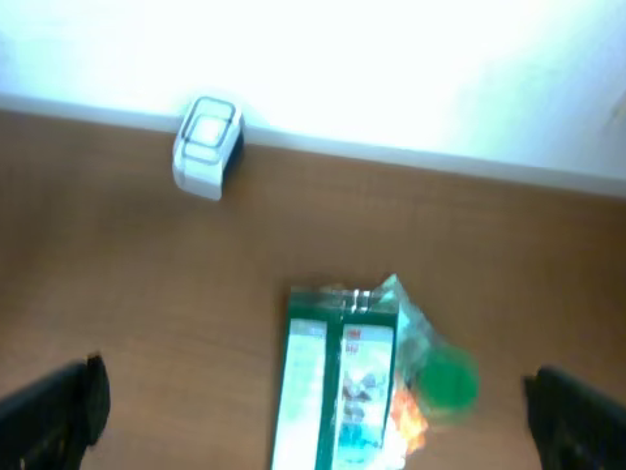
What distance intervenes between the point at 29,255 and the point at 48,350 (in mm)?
166

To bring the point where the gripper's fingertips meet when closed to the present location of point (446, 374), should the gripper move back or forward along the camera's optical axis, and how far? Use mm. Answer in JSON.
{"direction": "forward", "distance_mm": 378}

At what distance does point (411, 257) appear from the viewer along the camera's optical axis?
2.090 ft

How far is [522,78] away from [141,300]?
2.066 feet

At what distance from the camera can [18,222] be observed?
0.671 meters

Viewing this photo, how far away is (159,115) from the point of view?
798 mm

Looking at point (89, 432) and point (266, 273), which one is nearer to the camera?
point (89, 432)

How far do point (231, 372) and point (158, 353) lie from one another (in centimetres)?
10.3

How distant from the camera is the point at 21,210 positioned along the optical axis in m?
0.683

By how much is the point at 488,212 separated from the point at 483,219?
0.020 m

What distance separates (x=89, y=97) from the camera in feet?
2.601

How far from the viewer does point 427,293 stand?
1.993ft

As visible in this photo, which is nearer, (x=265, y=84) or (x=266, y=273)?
(x=266, y=273)

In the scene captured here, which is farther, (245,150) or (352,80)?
(245,150)

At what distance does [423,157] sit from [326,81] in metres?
0.215

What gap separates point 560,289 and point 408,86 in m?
0.372

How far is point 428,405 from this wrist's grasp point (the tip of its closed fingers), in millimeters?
437

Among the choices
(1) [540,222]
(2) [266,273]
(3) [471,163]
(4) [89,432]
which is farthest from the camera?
(3) [471,163]

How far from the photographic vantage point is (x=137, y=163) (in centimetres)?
73.6

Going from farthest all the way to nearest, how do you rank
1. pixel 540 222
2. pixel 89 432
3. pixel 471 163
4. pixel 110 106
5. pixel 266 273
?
pixel 110 106 → pixel 471 163 → pixel 540 222 → pixel 266 273 → pixel 89 432

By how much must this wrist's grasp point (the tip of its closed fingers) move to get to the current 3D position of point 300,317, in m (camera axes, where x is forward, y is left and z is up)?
(0.441, 0.014, -0.070)

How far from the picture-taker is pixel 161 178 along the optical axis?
0.718 metres

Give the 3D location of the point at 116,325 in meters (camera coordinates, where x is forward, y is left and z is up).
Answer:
(0.581, 0.272, -0.125)

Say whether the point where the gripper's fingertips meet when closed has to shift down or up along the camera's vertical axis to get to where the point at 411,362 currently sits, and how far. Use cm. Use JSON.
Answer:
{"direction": "down", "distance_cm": 12.2}

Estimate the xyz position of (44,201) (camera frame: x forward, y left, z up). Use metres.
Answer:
(0.693, 0.445, 0.055)

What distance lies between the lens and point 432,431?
511 mm

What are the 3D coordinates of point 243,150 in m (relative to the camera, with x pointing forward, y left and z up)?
(0.750, 0.124, 0.149)
